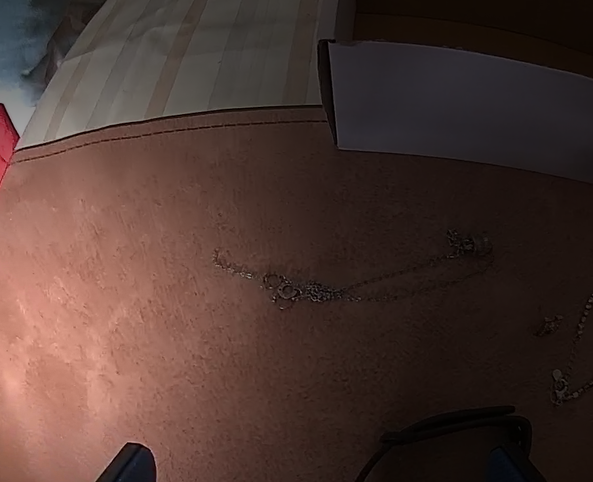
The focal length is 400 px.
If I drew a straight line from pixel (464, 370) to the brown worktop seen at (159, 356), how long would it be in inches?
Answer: roughly 5 inches
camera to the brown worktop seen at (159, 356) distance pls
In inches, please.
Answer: roughly 7 inches
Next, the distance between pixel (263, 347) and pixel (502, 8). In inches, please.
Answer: roughly 10 inches
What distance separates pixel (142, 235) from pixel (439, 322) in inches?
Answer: roughly 6 inches
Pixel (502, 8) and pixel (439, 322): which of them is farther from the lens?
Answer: pixel (502, 8)
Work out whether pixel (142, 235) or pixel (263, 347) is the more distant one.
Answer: pixel (142, 235)
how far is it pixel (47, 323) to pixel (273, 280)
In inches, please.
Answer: roughly 5 inches
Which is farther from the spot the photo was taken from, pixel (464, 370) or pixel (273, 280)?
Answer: pixel (273, 280)
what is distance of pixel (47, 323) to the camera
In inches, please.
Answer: roughly 7 inches
